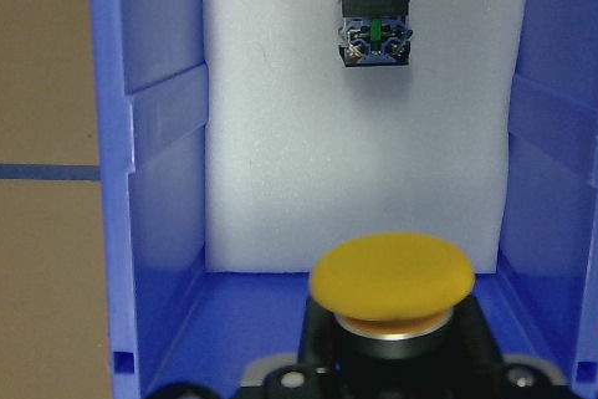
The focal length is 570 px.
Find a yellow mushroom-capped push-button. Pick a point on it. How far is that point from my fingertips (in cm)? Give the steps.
Where the fingertips would meet: pixel (399, 327), depth ≈ 16.0 cm
Yellow mushroom-capped push-button: pixel (383, 277), depth ≈ 14.5 cm
Ahead = object depth - fingertip depth = 14.5 - 16.0 = -1.5 cm
Right of the fingertips ≈ -0.5 cm
Down from the fingertips ≈ -1.8 cm
Distance = √(ahead² + right² + down²) = √((-1.5)² + (-0.5)² + (-1.8)²) = 2.4 cm
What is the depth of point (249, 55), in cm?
31.1
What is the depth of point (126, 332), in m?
0.228
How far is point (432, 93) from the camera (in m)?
0.320
